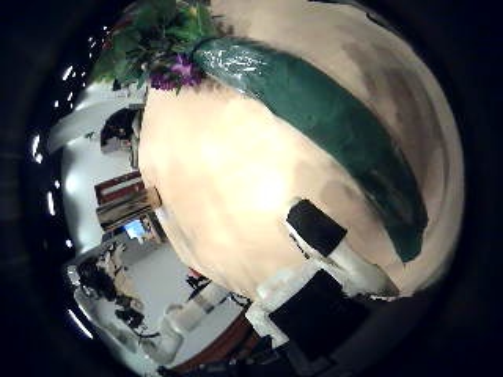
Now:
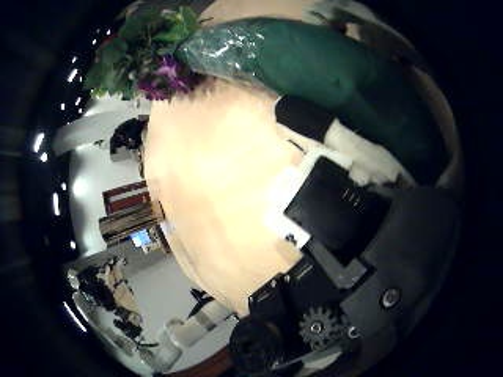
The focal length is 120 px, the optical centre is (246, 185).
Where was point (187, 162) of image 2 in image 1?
[191, 148]
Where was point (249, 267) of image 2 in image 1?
[248, 241]
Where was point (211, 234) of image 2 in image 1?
[213, 214]
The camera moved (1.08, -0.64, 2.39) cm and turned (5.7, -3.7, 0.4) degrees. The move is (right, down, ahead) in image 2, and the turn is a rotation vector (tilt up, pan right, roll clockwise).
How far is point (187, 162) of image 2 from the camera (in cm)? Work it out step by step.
Match in image 1: (191, 148)
Lens distortion: small
Without the rotation = (191, 148) rotated by (-5.7, 3.7, -0.4) degrees = (201, 162)
Parallax in x = 201 - 187 = 14 px
Pixels from centre = 201 - 246 = -45 px
Depth = (focal length × move right - pixels from centre × move ahead) / parallax = (120 × 1.08 - (-45) × 2.39) / 14 = (129.6 - (-107.55)) / 14 = 237.15 / 14 = 16.9 cm
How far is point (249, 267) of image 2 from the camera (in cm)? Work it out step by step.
Match in image 1: (248, 241)
Lens distortion: too large to triangulate
Depth ≈ 14.2 cm
